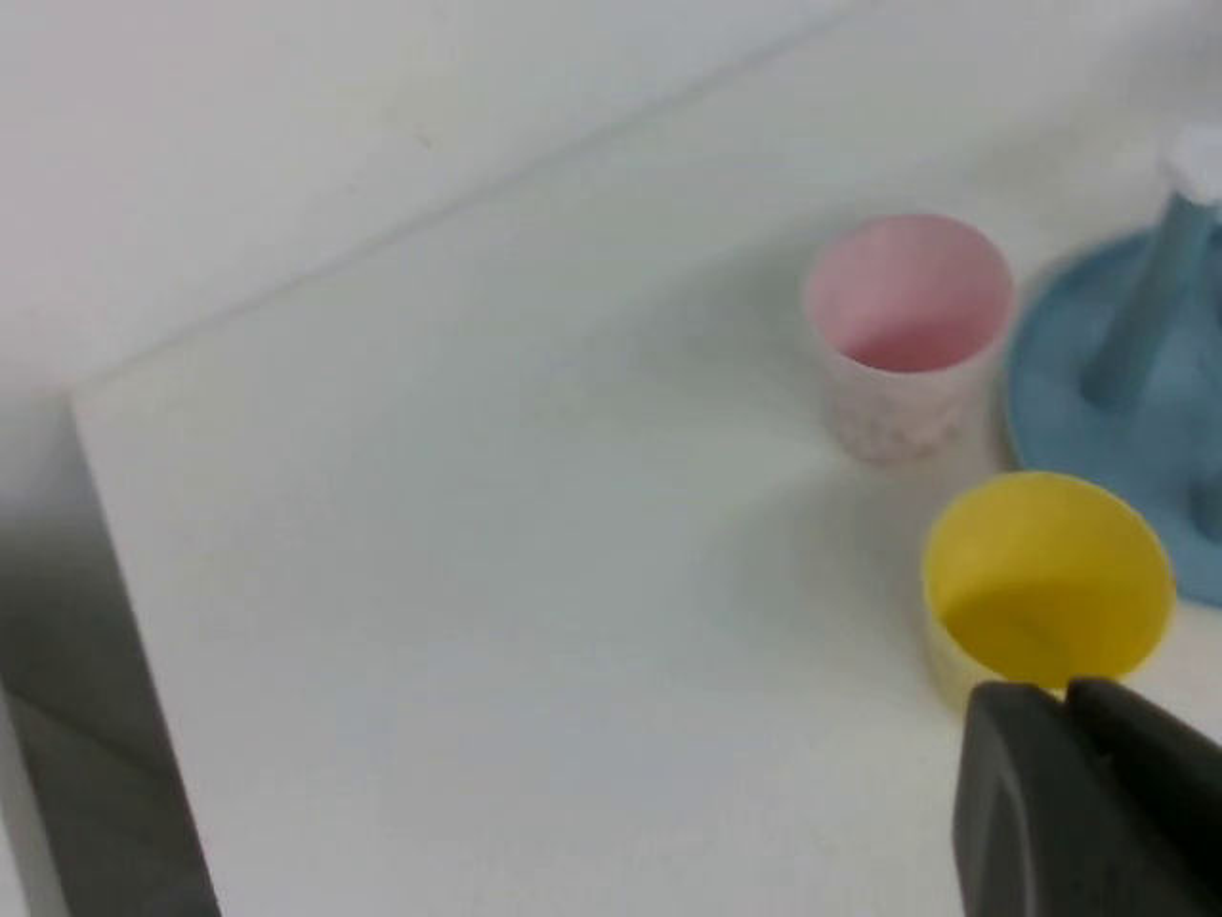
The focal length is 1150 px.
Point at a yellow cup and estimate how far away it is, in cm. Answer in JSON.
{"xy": [1045, 581], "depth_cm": 44.1}
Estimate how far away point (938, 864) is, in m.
0.425
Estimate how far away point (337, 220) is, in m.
0.587
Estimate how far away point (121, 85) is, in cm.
47.3
